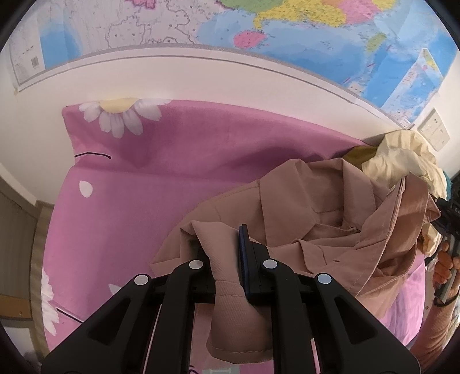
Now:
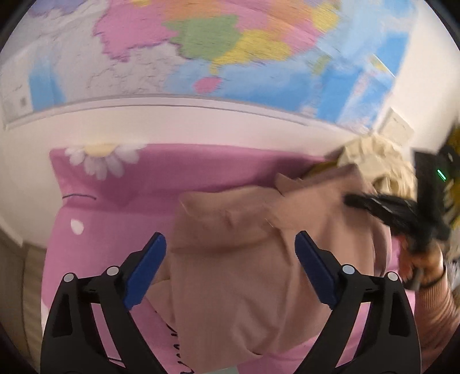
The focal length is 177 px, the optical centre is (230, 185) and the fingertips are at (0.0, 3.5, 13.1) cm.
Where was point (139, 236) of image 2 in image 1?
[156, 202]
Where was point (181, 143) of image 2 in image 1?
[211, 101]
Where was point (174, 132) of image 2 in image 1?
[204, 89]
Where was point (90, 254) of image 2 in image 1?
[100, 219]
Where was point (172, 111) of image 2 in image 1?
[204, 64]
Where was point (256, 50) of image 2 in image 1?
[307, 9]
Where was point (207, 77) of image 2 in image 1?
[249, 31]
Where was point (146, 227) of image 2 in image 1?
[164, 192]
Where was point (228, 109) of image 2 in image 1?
[270, 69]
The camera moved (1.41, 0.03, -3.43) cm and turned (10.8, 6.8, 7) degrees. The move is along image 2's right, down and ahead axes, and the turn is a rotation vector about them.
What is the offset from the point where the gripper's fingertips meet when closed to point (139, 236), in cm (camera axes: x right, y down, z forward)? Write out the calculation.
Same point in image 1: (156, 202)
Lens distortion: too large to triangulate
Depth ≈ 23.1 cm
Right of the camera ≈ -13.5 cm
Down from the camera ≈ 7.6 cm
From the fingertips = (right, down, depth) − fingertips = (-13.5, 7.6, 23.1) − (0.0, 3.5, 13.1) = (-13.5, 4.1, 10.0) cm
Between the fingers? no
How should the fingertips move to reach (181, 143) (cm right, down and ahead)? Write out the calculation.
Same point in image 1: (211, 101)
Lens distortion: small
Without the rotation = (211, 101) rotated by (-10.8, -6.8, -7) degrees = (184, 142)
Parallax in x = 184 − 181 = 3 px, too small to triangulate
Depth ≈ 29.0 cm
Right of the camera ≈ -8.5 cm
Down from the camera ≈ -7.2 cm
From the fingertips = (right, down, depth) − fingertips = (-8.5, -7.2, 29.0) − (0.0, 3.5, 13.1) = (-8.5, -10.7, 15.9) cm
Between the fingers? no
